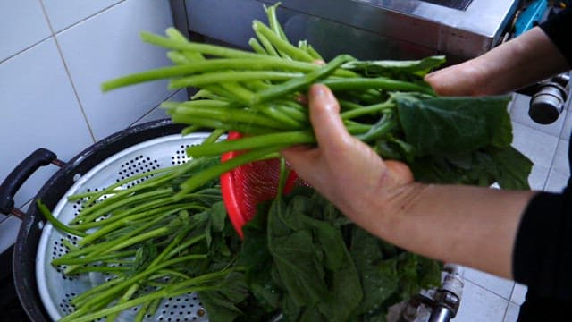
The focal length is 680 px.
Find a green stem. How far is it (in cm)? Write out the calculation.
Location: (231, 78)
Edges: (169, 83), (303, 74)
Size in pixels = √((303 − 169)² + (83 − 74)²) = 134 px
Real size ≈ 14.4 cm
Distance = focal length × real size / size in pixels = 680 × 14.4 / 134 = 73.1 cm
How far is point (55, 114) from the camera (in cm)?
112.6
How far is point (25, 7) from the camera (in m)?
1.008
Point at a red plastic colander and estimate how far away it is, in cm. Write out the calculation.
Location: (250, 186)
Edges: (229, 217), (274, 158)
Size in pixels = √((274 − 229)² + (217 − 158)²) = 74 px
Real size ≈ 10.4 cm
Distance = focal length × real size / size in pixels = 680 × 10.4 / 74 = 95.6 cm
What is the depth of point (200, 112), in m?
0.740
